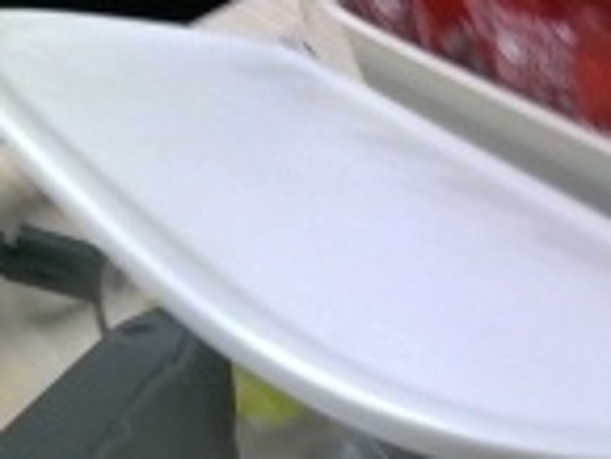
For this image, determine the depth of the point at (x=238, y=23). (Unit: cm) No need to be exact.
54 centimeters
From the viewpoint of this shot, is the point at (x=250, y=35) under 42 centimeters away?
nope
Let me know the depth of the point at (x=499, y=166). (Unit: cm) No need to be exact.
18 centimeters
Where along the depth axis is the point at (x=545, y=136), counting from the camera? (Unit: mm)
161 millimeters
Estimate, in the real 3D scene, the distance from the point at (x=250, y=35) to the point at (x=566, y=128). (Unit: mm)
388 millimeters
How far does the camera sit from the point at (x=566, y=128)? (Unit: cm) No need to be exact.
16 centimeters
